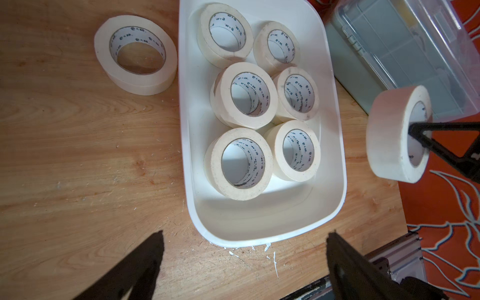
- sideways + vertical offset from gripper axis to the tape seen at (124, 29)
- Left: 7.6 inches and up: 4.8 inches
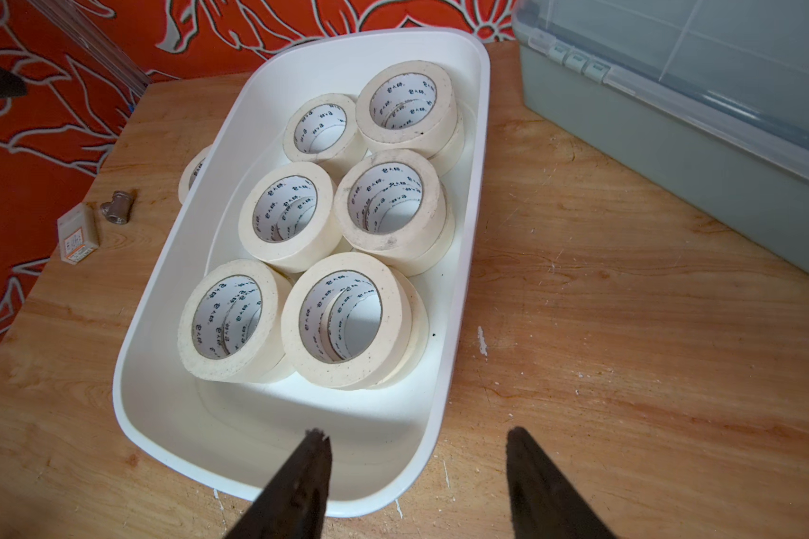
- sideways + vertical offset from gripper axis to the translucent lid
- Right: 8.7 inches and up: 4.3 inches
